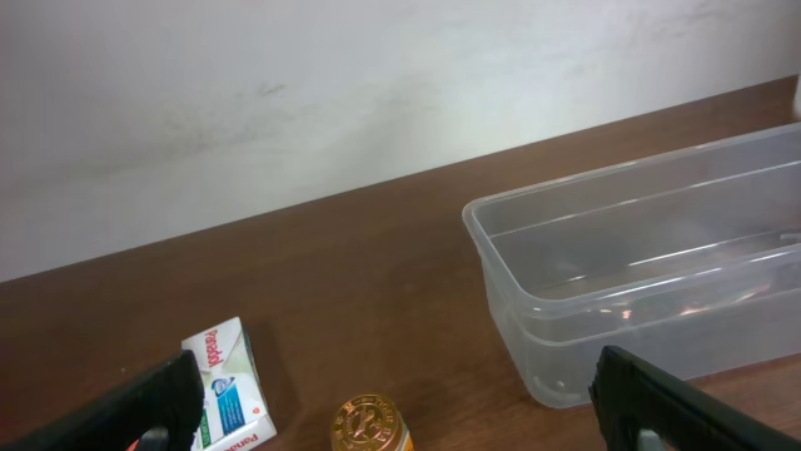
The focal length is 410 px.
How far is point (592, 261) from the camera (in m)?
0.345
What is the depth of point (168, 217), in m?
0.603
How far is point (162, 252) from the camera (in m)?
0.578
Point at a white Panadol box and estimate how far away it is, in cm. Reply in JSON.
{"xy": [238, 426], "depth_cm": 26.6}
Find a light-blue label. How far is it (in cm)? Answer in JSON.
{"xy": [223, 386], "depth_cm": 29.3}
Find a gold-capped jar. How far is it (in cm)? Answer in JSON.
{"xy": [368, 427], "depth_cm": 21.8}
